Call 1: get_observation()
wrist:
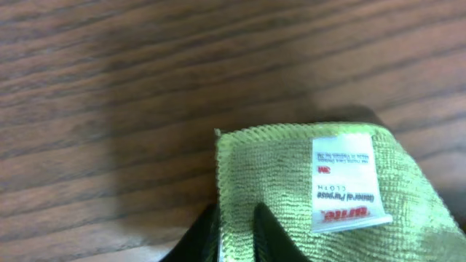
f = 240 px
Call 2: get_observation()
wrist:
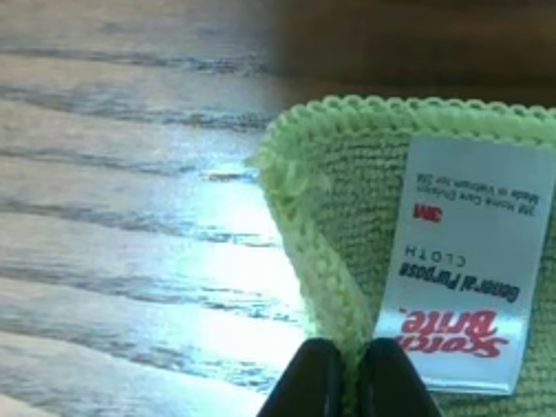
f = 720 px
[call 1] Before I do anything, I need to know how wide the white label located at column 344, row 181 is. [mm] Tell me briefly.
I'd estimate 25 mm.
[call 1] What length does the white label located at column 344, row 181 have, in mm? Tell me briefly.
around 37 mm
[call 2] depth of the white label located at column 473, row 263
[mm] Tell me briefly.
The depth is 106 mm.
